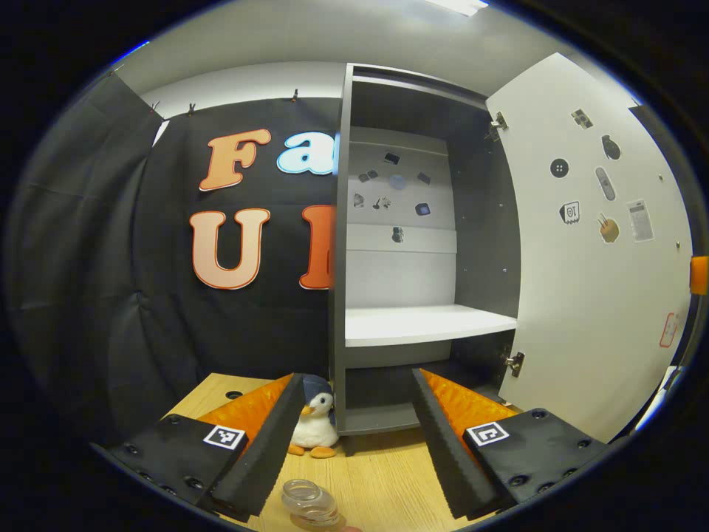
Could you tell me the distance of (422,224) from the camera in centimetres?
64.3

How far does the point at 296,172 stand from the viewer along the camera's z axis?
2.589ft

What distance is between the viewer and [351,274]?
603 millimetres

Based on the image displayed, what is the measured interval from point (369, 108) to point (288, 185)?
41.9 centimetres

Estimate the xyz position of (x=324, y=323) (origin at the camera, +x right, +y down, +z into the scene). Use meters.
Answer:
(-0.101, 0.220, 0.772)

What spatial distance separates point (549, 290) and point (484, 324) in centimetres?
14.0

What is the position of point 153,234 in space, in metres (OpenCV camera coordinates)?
(-0.805, -0.146, 0.682)

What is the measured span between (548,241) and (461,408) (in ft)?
1.267

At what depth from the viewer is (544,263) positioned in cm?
32.0

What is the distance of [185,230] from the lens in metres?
0.718

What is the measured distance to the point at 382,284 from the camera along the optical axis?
61.4 centimetres

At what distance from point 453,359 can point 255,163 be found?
3.337 ft

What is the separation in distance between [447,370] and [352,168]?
2.250ft

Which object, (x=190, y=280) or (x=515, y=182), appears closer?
(x=515, y=182)

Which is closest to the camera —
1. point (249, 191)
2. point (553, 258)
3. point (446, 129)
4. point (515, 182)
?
point (553, 258)

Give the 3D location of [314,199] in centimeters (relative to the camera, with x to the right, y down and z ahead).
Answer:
(-13.8, -26.4, 79.2)

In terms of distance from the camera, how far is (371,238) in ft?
2.006

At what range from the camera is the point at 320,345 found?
30.39 inches

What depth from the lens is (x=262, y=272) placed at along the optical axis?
0.751 metres

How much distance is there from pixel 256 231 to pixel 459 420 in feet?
2.636

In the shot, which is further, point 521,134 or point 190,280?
point 190,280

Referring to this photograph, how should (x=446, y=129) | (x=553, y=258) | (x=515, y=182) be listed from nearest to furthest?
1. (x=553, y=258)
2. (x=515, y=182)
3. (x=446, y=129)

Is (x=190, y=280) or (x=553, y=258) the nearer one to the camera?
(x=553, y=258)
